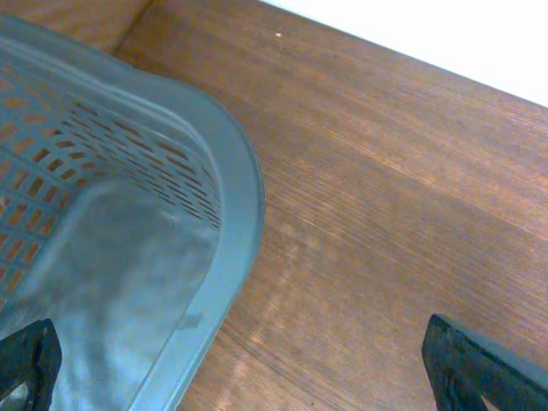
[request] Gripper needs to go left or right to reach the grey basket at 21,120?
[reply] left
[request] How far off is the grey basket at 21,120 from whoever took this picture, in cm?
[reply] ~34.6 cm
